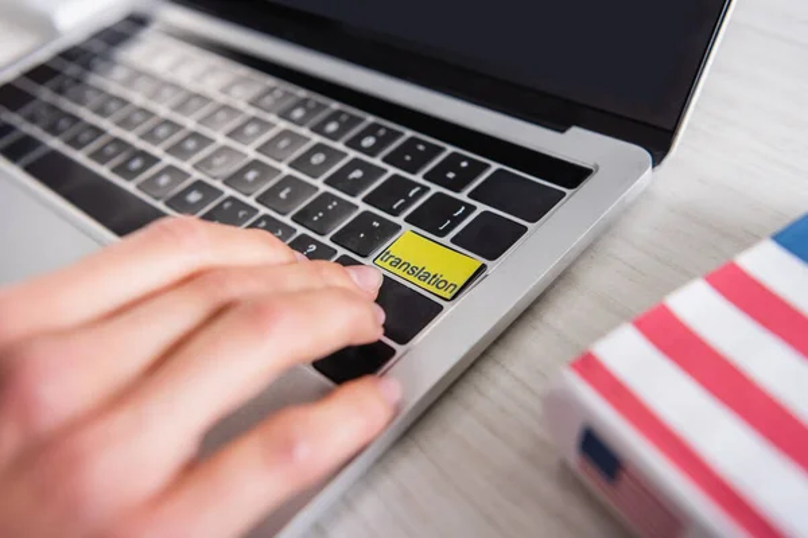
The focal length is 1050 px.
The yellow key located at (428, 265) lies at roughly 34.4 centimetres from the camera.
